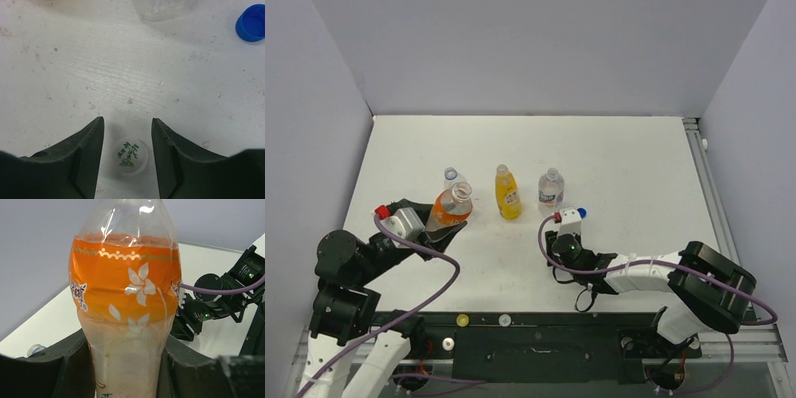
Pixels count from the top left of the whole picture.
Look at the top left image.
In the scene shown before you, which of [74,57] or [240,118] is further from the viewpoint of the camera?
[74,57]

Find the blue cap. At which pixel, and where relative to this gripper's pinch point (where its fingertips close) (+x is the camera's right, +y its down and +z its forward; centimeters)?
[256,23], offset (11.8, -8.8, 1.3)

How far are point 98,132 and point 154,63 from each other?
0.288 feet

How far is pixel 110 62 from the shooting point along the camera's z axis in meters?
0.179

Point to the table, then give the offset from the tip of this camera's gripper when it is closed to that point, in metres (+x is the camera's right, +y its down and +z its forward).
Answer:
(81, 62), offset (-0.048, -0.056, 0.033)

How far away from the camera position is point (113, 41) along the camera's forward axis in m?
0.181

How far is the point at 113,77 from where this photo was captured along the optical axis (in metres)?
0.177

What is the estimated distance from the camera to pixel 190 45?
6.83 inches

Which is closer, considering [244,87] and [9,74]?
[244,87]

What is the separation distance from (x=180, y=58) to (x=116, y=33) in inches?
2.70

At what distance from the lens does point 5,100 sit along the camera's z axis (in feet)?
0.608

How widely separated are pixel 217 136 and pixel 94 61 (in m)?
0.137

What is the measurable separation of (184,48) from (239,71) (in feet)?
0.178

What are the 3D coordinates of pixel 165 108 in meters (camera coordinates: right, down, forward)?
(0.030, 0.009, 0.169)

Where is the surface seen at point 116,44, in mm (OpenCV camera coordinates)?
(-16, -55, 181)

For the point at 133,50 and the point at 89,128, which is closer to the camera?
the point at 89,128

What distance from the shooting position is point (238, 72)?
0.546 ft

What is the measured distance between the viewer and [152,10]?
18.1cm

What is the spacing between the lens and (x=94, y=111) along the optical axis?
17.5 cm
